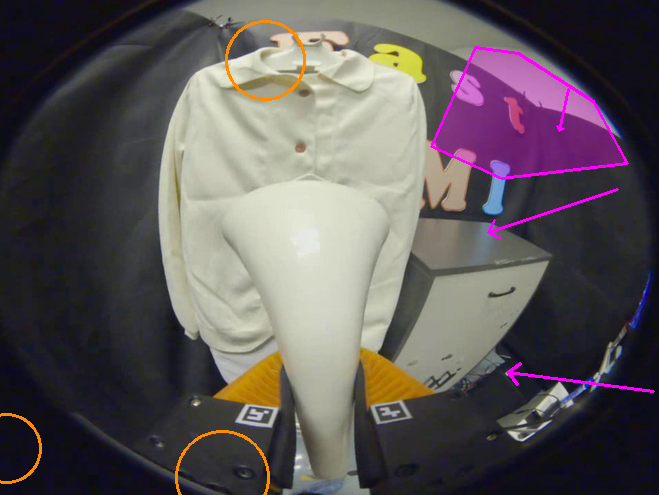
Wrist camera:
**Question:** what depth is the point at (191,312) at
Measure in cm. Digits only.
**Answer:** 33.7

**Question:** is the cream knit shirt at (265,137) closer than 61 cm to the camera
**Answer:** Yes

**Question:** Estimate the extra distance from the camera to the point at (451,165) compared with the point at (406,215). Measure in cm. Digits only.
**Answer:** 40.1

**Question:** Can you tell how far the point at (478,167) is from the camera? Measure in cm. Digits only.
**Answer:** 75.2

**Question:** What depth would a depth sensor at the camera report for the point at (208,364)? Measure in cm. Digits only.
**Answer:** 50.3

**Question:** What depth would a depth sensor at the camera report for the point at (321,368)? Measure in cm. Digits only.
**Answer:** 9.8

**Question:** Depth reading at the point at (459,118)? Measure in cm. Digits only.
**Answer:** 64.8

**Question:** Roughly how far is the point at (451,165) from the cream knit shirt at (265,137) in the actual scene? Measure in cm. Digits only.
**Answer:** 75.7

